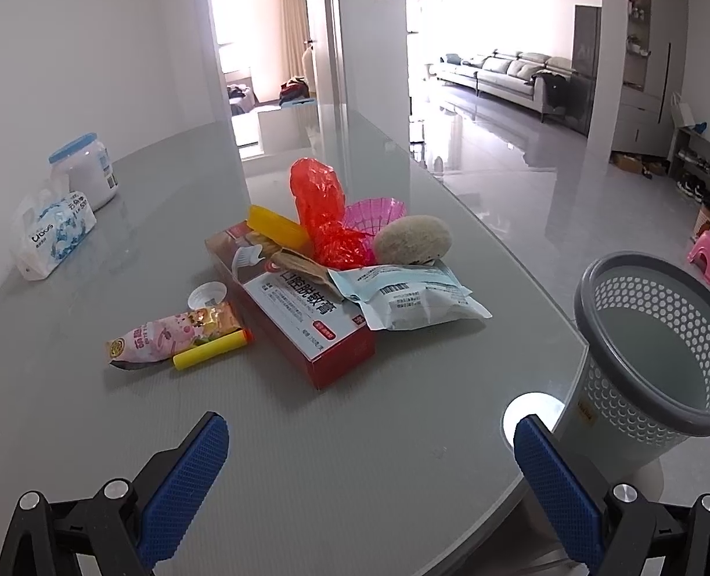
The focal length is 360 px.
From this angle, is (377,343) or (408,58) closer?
(377,343)

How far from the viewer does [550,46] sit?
11.613ft

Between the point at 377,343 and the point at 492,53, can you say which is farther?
the point at 492,53

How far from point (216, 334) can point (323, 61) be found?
2.77m

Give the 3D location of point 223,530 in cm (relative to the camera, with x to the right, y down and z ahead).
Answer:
(-8.1, 14.1, 16.5)

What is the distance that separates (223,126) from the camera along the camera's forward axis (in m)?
0.98

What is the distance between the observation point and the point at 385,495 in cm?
18.0

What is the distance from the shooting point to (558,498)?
6.9 centimetres

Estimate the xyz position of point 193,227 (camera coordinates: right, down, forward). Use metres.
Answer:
(-0.225, -0.088, 0.457)

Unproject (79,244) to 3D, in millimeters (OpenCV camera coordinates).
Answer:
(-486, -88, 488)

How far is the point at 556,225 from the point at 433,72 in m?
5.37

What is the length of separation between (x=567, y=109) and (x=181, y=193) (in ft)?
15.20

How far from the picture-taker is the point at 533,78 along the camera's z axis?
11.821 feet

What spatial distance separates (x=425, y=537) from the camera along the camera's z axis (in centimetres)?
15.7

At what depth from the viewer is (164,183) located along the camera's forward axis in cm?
63.6

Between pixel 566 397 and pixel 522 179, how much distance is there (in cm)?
252.5

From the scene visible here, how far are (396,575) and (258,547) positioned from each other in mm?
79

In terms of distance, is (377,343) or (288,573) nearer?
(288,573)

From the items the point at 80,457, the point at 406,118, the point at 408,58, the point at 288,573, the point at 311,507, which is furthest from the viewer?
the point at 406,118

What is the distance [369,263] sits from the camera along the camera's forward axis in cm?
30.6

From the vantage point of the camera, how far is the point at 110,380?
25.8 centimetres

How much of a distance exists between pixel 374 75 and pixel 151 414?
7.796 feet

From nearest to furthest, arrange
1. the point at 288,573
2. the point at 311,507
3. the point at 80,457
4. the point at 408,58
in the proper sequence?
the point at 288,573 → the point at 311,507 → the point at 80,457 → the point at 408,58
